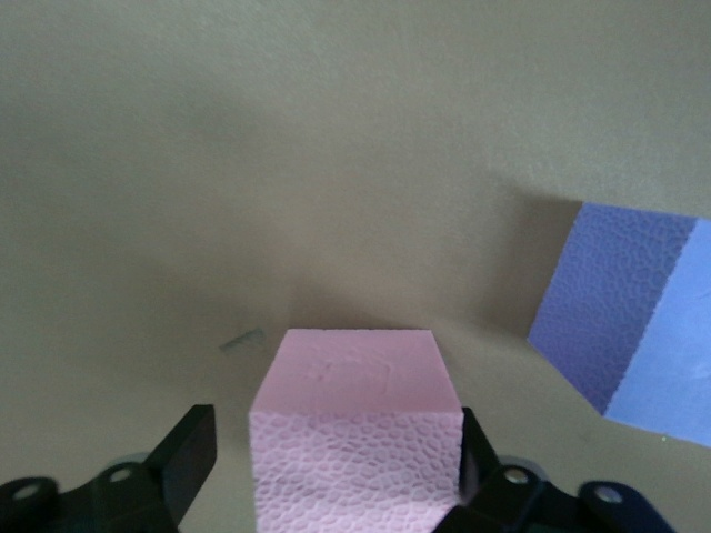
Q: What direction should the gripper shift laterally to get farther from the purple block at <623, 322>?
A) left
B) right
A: A) left
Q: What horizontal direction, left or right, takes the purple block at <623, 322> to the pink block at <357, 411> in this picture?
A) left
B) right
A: A) left
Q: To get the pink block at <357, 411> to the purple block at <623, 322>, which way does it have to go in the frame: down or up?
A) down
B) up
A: B) up
